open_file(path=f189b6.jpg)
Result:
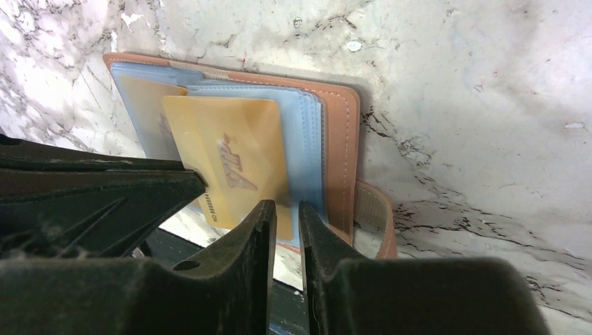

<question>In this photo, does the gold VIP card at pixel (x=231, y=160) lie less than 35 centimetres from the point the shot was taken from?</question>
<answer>Yes.</answer>
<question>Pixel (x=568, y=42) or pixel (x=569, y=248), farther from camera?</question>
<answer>Pixel (x=569, y=248).</answer>
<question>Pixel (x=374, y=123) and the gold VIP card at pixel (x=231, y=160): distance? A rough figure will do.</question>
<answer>7 centimetres.</answer>
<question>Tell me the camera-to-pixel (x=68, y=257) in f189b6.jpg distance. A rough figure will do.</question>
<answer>14 centimetres.</answer>
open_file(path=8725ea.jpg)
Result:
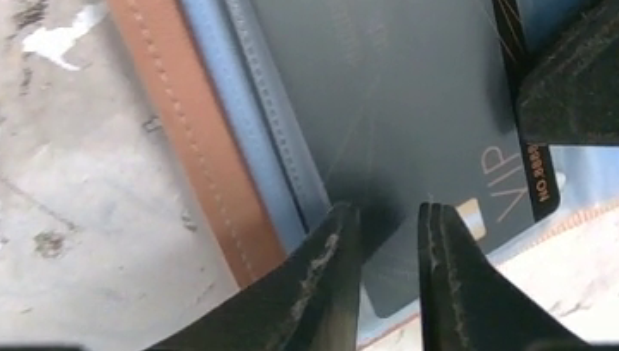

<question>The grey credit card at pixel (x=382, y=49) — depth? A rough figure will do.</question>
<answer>14 centimetres.</answer>
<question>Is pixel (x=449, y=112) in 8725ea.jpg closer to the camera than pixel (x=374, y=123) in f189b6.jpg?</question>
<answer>No.</answer>
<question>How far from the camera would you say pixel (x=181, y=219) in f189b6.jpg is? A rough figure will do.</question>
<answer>26 centimetres.</answer>
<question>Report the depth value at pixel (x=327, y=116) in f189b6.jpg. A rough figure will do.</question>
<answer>11 centimetres.</answer>
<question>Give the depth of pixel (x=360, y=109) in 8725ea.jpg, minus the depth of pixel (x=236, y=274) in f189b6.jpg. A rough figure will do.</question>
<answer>8 centimetres.</answer>
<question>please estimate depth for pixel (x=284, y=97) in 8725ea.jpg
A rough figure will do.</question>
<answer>14 centimetres.</answer>
